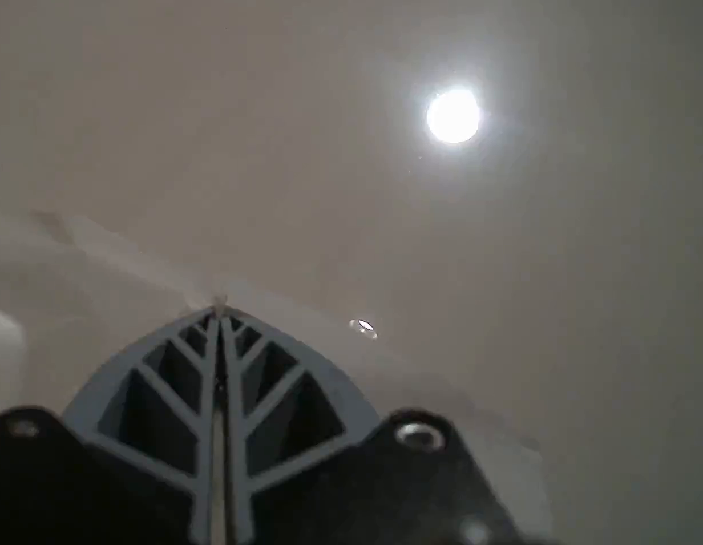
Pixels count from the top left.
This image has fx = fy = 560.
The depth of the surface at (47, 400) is 15.0 centimeters.
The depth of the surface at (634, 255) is 22.9 centimeters.
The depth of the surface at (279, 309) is 18.5 centimeters.
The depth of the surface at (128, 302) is 17.4 centimeters.
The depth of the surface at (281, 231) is 20.3 centimeters.
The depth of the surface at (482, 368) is 18.8 centimeters.
